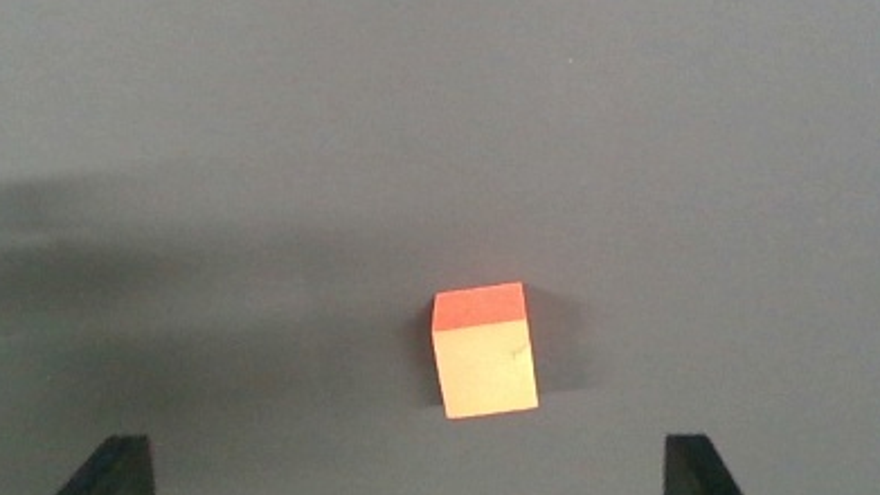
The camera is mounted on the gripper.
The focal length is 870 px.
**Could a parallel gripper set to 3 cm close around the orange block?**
No

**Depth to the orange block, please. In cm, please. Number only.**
55.1

